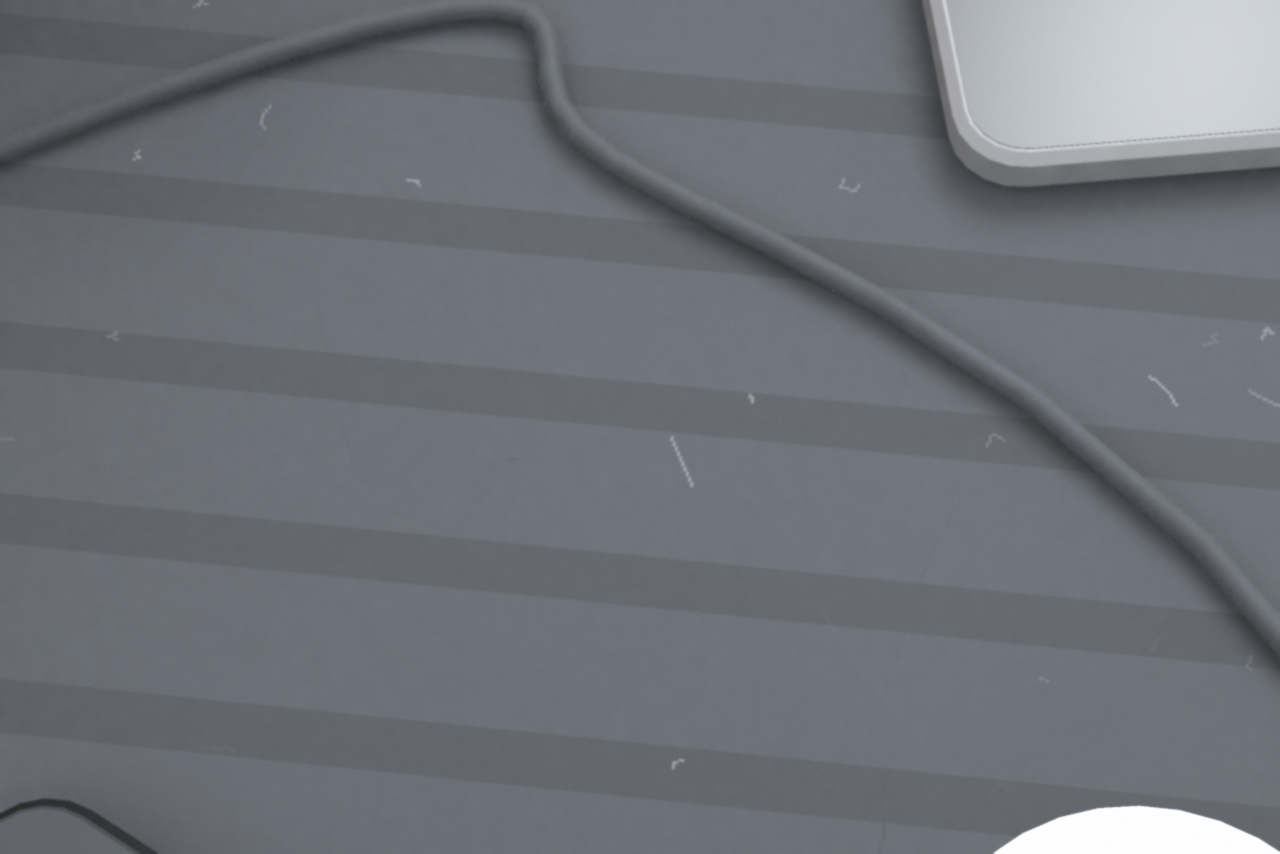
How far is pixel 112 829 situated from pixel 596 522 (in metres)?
0.075

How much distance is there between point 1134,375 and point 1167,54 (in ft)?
0.165

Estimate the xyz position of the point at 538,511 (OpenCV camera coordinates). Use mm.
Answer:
(-14, 11, 341)

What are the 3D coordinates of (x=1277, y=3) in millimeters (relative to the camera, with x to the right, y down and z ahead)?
(94, -62, 373)

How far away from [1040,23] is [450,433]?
0.106 meters

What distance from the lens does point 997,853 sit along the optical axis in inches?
10.54

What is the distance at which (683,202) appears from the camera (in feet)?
1.185

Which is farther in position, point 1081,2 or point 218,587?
point 1081,2

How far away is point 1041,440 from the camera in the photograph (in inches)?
13.65

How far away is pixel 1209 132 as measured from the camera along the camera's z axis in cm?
36.2

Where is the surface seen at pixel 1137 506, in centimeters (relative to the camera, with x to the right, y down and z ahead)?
(6.7, 1.1, 34.0)

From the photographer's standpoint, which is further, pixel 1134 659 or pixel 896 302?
pixel 896 302

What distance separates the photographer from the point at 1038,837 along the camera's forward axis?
10.57 inches

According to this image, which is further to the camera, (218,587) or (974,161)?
(974,161)

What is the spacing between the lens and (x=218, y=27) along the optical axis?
1.245 feet

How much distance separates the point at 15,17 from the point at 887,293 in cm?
13.7

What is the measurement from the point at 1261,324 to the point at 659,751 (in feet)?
0.348

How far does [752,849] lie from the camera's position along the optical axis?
318 mm

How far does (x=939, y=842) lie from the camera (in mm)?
319

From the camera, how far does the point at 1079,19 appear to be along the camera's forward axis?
37.1 centimetres
